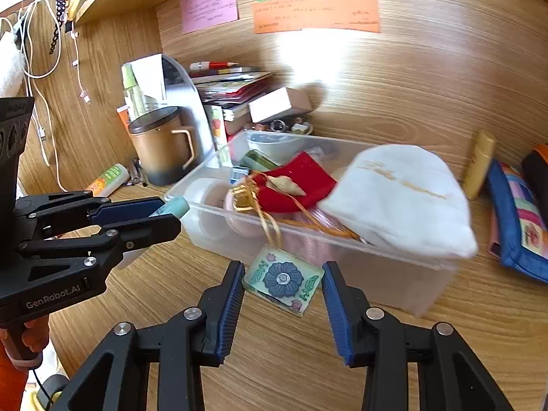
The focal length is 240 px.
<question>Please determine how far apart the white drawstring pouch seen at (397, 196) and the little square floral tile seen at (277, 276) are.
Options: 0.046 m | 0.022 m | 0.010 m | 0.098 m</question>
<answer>0.098 m</answer>
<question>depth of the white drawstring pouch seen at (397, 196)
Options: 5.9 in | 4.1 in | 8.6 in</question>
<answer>5.9 in</answer>
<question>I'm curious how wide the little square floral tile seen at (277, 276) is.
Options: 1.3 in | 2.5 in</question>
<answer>1.3 in</answer>
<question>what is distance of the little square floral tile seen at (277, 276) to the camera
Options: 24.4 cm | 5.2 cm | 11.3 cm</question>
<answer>11.3 cm</answer>
